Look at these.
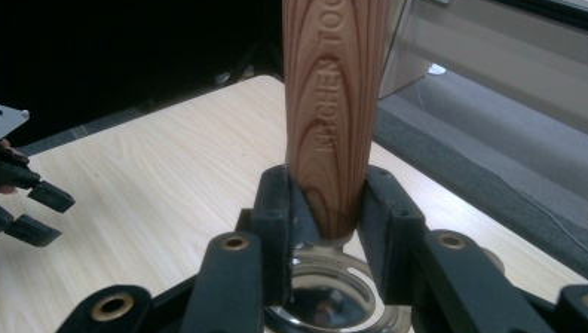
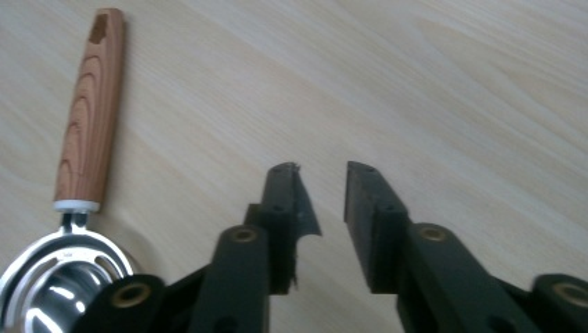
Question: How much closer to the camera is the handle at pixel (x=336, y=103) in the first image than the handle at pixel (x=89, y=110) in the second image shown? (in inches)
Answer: 3.2

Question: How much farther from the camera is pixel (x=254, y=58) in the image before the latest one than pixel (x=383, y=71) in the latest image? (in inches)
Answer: 59.8

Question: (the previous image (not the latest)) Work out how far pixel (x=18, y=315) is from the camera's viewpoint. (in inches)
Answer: 12.8

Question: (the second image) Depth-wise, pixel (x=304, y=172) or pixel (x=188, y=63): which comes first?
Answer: pixel (x=304, y=172)

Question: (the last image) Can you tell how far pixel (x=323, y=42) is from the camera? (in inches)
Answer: 6.9

